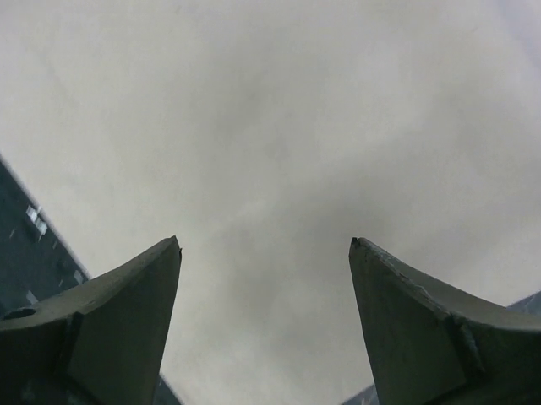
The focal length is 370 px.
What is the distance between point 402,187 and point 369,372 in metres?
0.11

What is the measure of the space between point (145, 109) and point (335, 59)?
0.10 m

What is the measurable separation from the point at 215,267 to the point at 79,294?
0.12m

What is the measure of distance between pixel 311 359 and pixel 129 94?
18.1cm

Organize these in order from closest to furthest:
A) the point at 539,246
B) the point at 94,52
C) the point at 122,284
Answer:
the point at 122,284
the point at 94,52
the point at 539,246

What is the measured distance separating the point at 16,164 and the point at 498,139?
0.861 ft

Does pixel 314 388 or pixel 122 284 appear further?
pixel 314 388

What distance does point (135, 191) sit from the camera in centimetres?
19.8

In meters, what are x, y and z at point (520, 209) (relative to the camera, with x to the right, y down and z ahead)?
(0.142, 0.004, 0.208)

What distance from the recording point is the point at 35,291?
0.20 m

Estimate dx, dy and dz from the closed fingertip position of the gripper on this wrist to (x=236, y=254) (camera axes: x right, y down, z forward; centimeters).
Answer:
(-1.6, 1.2, 5.5)

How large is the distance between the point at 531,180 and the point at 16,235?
0.29 metres

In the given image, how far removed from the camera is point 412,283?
0.09 metres

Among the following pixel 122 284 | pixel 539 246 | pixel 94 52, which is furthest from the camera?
pixel 539 246

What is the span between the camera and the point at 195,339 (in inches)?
8.28

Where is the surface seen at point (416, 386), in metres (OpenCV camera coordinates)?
(0.034, 0.042, 0.083)

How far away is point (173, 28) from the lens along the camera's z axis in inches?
7.36

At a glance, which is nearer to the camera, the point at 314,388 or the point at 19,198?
the point at 19,198

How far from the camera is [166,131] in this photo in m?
0.19

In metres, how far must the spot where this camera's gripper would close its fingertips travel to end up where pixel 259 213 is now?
0.05

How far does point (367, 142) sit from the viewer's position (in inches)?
7.82

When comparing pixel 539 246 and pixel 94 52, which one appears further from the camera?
pixel 539 246

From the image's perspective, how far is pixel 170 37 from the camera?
188 mm

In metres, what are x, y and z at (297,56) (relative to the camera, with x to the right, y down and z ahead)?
(0.014, -0.077, 0.191)

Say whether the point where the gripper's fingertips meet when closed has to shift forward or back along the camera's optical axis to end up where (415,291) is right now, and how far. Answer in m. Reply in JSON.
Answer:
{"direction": "back", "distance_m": 0.061}

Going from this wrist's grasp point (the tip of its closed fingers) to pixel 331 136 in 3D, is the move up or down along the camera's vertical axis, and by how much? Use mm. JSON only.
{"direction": "up", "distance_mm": 53}

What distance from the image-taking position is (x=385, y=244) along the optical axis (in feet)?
0.68
